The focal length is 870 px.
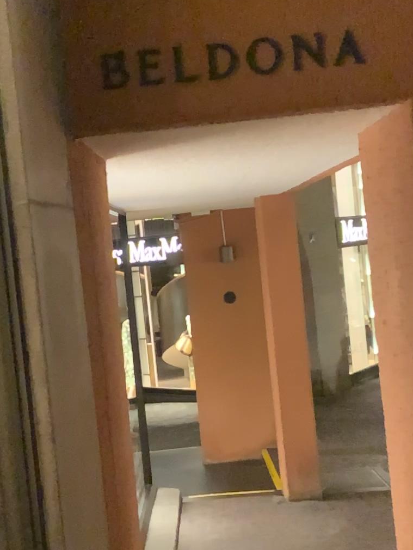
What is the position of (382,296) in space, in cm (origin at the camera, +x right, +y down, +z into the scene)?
(57, 7, 283)

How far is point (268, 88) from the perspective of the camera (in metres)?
2.33

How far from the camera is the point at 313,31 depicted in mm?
2325

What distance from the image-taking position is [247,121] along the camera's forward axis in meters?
2.39

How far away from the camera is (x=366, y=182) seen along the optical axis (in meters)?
2.89

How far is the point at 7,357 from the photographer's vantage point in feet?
5.98

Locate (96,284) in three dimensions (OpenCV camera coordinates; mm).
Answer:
(-308, 27, 2431)

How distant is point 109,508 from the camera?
2632mm

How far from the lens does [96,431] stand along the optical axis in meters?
2.33

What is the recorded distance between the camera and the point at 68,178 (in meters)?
2.37

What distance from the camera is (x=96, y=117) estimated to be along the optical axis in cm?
233

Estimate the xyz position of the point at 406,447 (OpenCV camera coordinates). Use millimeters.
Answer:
(576, 497, 2522)
